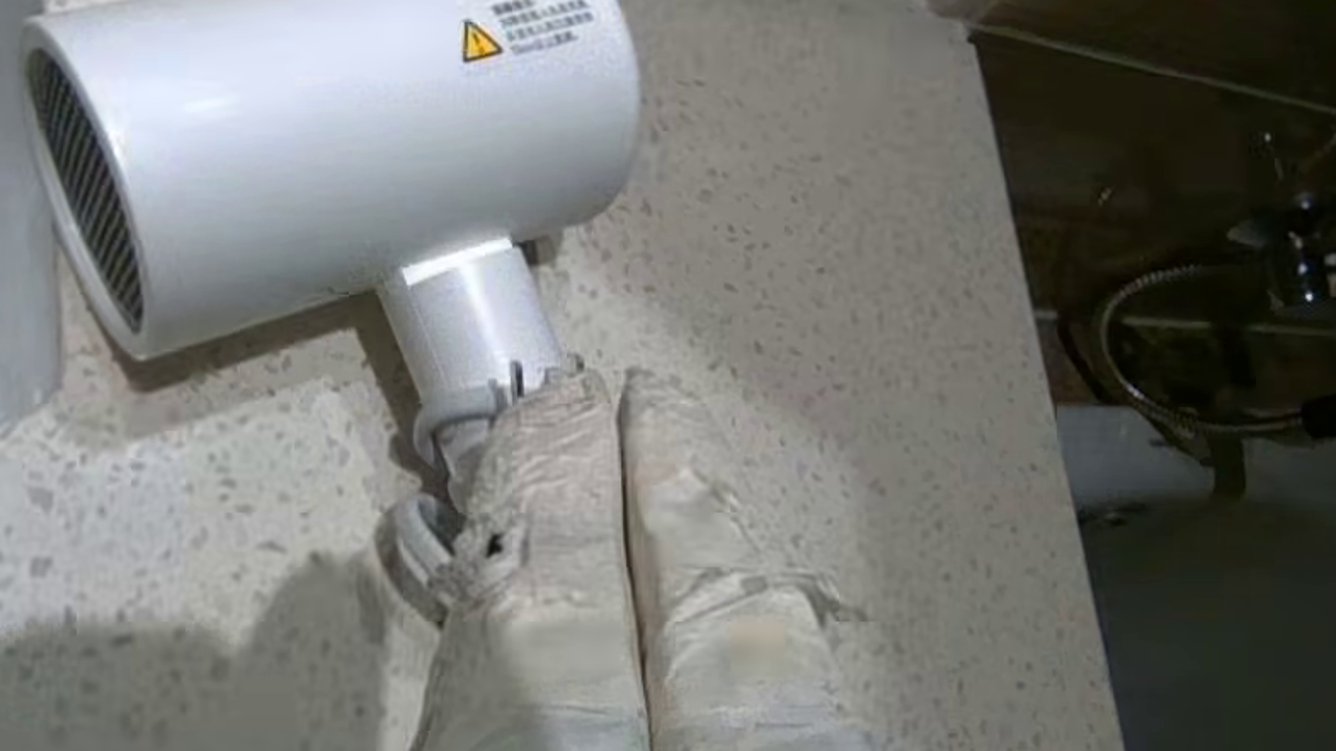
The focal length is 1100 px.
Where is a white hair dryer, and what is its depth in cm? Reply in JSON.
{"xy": [324, 114], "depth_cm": 20.7}
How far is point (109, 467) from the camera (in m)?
0.242
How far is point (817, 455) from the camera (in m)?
0.331
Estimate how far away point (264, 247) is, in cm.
20.9
